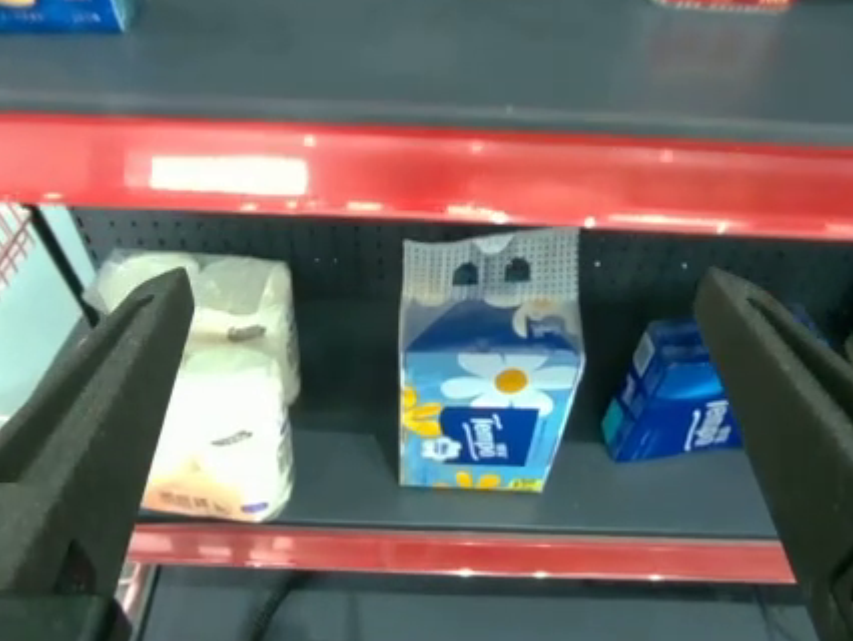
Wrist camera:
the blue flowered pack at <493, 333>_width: 130 mm
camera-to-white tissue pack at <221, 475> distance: 549 mm
